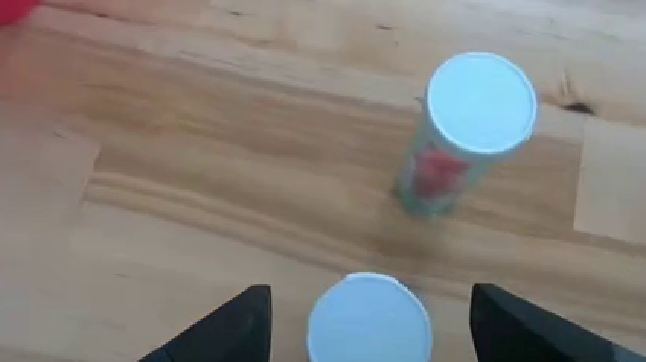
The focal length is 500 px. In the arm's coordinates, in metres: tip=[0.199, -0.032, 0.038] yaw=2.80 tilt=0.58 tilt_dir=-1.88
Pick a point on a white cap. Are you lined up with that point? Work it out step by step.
White cap: at (370, 335)
Spot straight below the gripper: (380, 303)
Gap right in the picture ≈ -0.002 m
Gap up in the picture ≈ -0.007 m
Picture right, in the arm's axes = (cos(yaw), sin(yaw)) = (cos(2.80), sin(2.80)) = (-0.942, 0.335)
Picture up, in the arm's axes = (-sin(yaw), cos(yaw)) = (-0.335, -0.942)
Move = gap right × picture right + gap up × picture up = -0.002 × (-0.942, 0.335) + (-0.007) × (-0.335, -0.942) = (0.004, 0.006) m
Goal = tip + move = (0.199, -0.032) + (0.004, 0.006) = (0.203, -0.026) m
Length of the move = √(0.004² + 0.006²) = 0.007 m
Lined up (within 0.02 m)? 0.007 < 0.02, so yes
